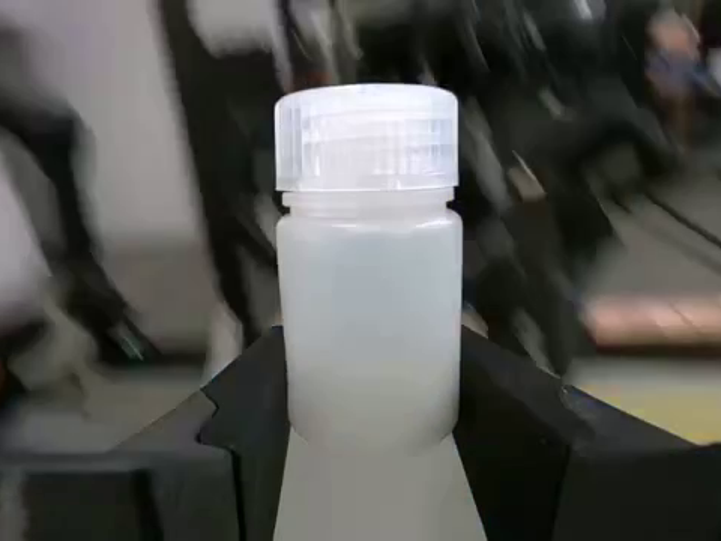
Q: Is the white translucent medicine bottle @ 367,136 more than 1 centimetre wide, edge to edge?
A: Yes
